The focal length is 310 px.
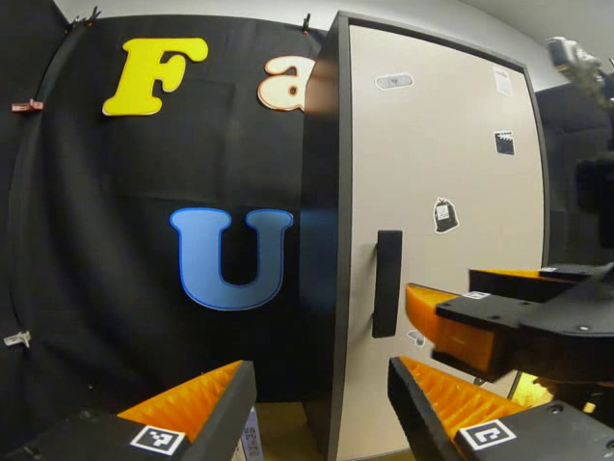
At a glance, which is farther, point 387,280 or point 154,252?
point 154,252

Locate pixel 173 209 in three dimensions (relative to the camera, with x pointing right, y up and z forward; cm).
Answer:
(-33.8, 5.7, 73.1)

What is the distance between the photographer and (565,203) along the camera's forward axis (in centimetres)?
96.6

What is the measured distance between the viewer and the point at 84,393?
65.0 cm

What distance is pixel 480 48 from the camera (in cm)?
38.9

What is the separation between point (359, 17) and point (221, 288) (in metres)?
0.731

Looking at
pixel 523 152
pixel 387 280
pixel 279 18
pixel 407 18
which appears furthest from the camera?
pixel 407 18

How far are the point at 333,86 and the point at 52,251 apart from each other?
2.738ft

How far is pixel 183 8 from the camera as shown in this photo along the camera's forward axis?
0.788 meters

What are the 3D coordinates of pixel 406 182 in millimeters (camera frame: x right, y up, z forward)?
(125, 67, 369)

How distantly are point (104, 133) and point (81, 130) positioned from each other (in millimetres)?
82

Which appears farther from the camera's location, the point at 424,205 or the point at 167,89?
the point at 167,89

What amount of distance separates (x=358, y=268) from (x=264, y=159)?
0.541 metres

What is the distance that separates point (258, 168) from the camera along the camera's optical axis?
794mm

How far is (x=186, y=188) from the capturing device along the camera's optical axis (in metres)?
0.742

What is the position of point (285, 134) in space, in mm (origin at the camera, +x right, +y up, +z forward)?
(-60, 302, 818)

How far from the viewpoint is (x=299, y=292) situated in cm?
73.1

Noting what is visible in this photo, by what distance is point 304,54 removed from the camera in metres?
0.847

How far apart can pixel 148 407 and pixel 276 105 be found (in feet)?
2.860

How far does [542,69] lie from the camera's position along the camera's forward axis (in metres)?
1.315

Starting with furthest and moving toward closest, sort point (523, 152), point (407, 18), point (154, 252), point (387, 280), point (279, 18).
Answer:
1. point (407, 18)
2. point (279, 18)
3. point (154, 252)
4. point (523, 152)
5. point (387, 280)

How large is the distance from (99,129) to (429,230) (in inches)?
33.28

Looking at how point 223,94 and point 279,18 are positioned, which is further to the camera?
point 279,18
